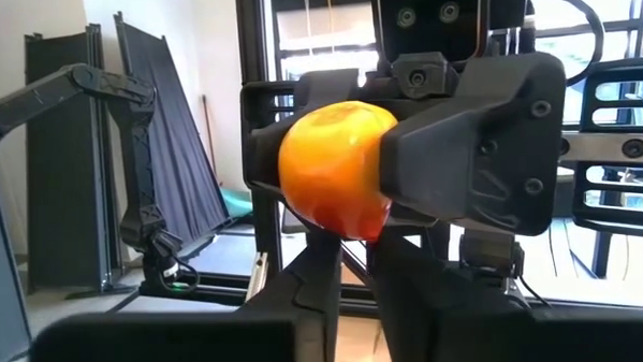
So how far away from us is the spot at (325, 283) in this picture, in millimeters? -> 68
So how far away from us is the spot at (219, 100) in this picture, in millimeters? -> 3508
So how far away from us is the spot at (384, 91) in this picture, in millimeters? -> 162
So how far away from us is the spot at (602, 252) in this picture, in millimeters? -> 2186
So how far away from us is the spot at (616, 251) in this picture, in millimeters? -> 2194
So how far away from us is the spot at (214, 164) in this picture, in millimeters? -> 3588
